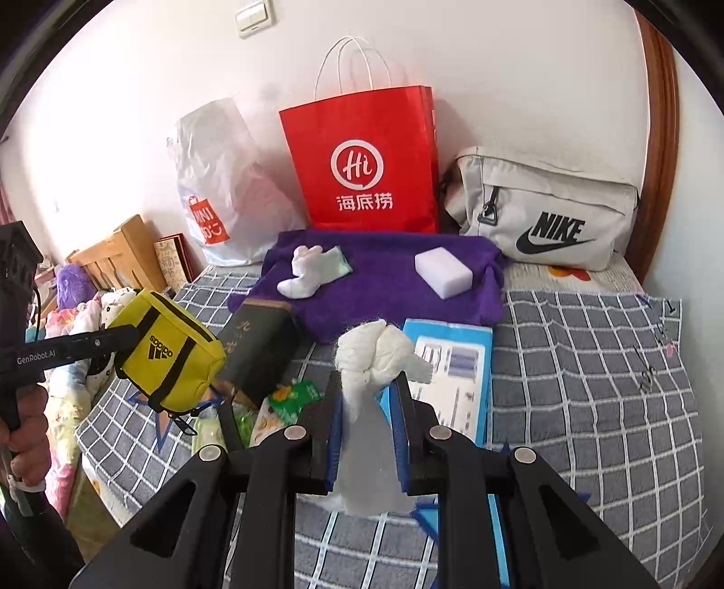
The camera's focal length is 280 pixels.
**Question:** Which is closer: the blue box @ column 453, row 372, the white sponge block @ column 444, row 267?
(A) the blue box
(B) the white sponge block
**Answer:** (A) the blue box

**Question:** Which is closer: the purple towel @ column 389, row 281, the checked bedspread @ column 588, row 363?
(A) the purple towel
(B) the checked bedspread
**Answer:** (B) the checked bedspread

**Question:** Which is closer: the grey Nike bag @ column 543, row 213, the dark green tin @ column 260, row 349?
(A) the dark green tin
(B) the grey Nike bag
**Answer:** (A) the dark green tin

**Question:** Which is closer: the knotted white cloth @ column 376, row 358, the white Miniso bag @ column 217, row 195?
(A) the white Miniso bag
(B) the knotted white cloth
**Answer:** (B) the knotted white cloth

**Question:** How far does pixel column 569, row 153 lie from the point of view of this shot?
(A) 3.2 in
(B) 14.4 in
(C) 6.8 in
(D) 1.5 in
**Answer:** (B) 14.4 in

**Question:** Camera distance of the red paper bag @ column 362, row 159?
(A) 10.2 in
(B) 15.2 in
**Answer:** (B) 15.2 in

